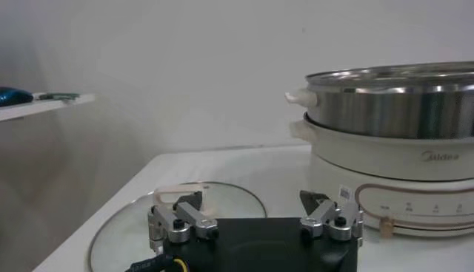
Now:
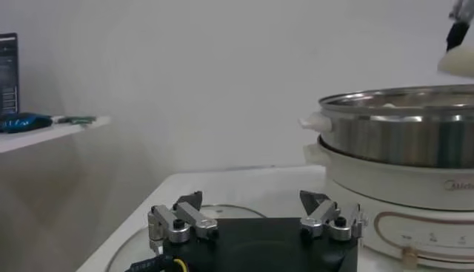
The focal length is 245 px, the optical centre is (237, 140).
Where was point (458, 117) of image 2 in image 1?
[439, 87]
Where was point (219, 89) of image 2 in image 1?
[207, 66]
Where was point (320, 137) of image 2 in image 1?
[306, 113]
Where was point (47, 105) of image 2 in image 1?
[27, 81]
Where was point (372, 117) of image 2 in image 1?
[357, 89]
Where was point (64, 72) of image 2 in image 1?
[44, 46]
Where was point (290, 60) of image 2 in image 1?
[280, 38]
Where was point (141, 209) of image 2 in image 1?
[127, 187]
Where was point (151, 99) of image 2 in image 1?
[137, 76]
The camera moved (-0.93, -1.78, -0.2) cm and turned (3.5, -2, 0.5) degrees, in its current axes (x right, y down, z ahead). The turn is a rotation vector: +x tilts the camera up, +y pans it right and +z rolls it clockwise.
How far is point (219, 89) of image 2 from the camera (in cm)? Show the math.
Match in image 1: (207, 66)
Lens distortion: small
Without the rotation = (207, 66) rotated by (-3.5, 2, -0.5) degrees = (215, 83)
Parallax in y = 83 − 89 = -6 px, too small to triangulate
Estimated depth ≈ 71.7 cm
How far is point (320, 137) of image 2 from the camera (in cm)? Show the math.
Match in image 1: (306, 113)
Lens distortion: small
Without the rotation = (306, 113) rotated by (-3.5, 2, -0.5) degrees = (315, 127)
Parallax in y = 127 − 137 = -10 px
Pixels from centre = 127 − 140 = -13 px
Depth = (focal length × move down − pixels from centre × move ahead) ÷ parallax = (245 × (-1.78) − (-13) × (-0.2)) ÷ (-10) = (-436.1 − 2.6) ÷ (-10) = -438.7 ÷ (-10) = 43.9 cm
